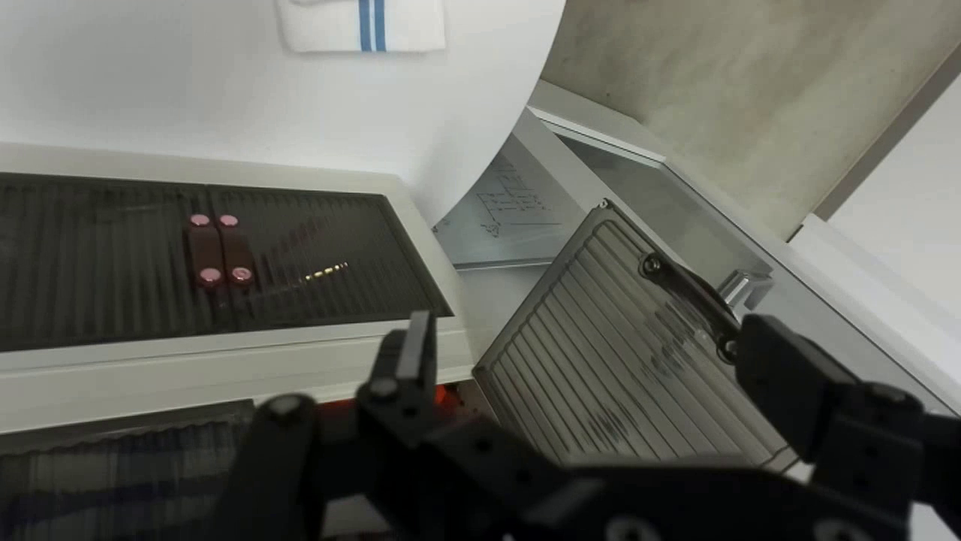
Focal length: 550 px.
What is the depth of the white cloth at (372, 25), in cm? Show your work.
Real size ~ 15.4 cm
Edge pixels: (281, 25), (443, 25)
Size in pixels = 443 - 281 = 162 px
Depth = focal length * real size / size in pixels = 550 * 15.4 / 162 = 52.3 cm
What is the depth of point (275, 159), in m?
0.607
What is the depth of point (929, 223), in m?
2.875
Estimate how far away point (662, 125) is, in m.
2.066
